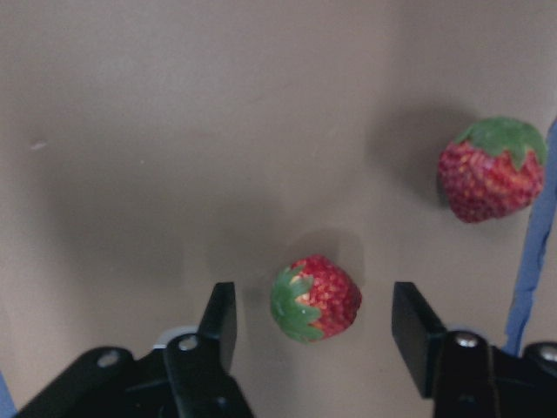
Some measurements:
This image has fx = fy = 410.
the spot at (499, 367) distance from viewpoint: 3.8 inches.
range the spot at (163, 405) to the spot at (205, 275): 3.4 inches.
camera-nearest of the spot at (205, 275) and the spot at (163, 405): The spot at (163, 405).
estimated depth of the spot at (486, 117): 5.7 inches.
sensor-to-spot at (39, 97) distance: 5.3 inches.
